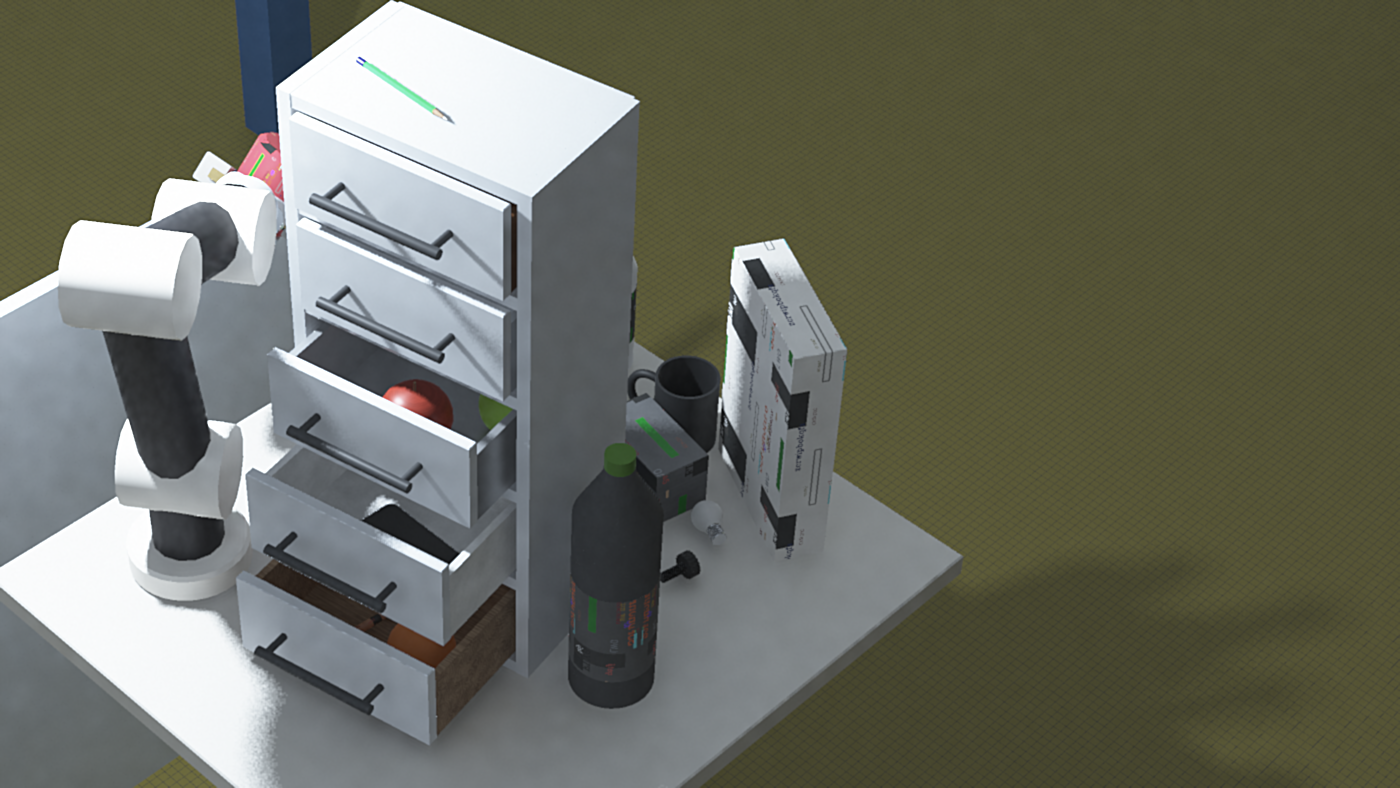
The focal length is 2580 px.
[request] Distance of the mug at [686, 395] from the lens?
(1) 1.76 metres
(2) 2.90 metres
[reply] (2) 2.90 metres
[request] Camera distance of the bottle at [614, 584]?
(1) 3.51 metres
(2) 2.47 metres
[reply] (2) 2.47 metres
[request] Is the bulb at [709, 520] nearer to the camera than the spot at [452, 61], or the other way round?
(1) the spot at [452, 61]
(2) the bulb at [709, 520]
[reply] (1) the spot at [452, 61]
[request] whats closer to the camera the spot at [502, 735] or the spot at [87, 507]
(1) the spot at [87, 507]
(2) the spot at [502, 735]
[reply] (2) the spot at [502, 735]
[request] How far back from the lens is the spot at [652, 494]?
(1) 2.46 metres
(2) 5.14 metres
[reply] (1) 2.46 metres
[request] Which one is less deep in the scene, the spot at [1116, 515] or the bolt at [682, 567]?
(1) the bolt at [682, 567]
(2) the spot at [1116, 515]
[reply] (1) the bolt at [682, 567]
